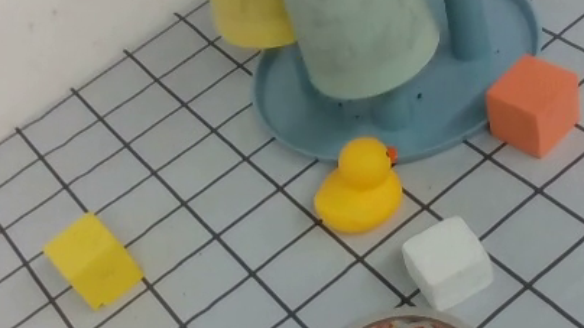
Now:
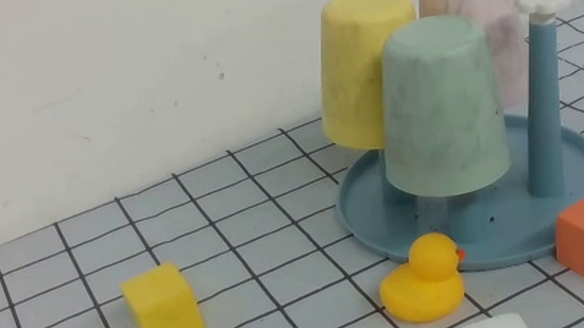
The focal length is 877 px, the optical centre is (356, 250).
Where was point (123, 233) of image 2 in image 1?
[34, 171]
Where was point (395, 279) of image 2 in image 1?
[329, 192]
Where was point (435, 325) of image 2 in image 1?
[378, 232]
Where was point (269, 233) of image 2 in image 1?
[189, 147]
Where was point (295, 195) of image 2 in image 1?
[208, 96]
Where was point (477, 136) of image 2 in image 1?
[388, 26]
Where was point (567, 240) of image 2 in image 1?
[499, 117]
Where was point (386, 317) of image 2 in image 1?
[327, 229]
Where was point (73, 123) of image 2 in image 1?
out of view
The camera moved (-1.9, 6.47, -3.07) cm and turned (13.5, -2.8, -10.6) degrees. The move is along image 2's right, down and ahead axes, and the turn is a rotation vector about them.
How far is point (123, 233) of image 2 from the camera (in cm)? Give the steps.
Same point in image 1: (34, 171)
Lens distortion: small
With the camera's turn undone = (34, 171) rotated by (-13.5, 2.8, 10.6) degrees = (83, 324)
Disparity in y = 324 − 233 = 91 px
Pixels from centre = 324 − 250 = 74 px
Depth = (focal length × move down − pixels from centre × move ahead) / disparity = (877 × 6.47 − 74 × (-3.07)) / 91 = (5674.19 − (-227.18)) / 91 = 5901.37 / 91 = 64.9 cm
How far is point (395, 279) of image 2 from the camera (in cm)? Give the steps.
Same point in image 1: (329, 192)
Lens distortion: small
With the camera's turn undone = (329, 192) rotated by (-13.5, 2.8, 10.6) degrees = (364, 399)
Disparity in y = 399 − 279 = 120 px
Pixels from centre = 399 − 250 = 149 px
Depth = (focal length × move down − pixels from centre × move ahead) / disparity = (877 × 6.47 − 149 × (-3.07)) / 120 = (5674.19 − (-457.43)) / 120 = 6131.62 / 120 = 51.1 cm
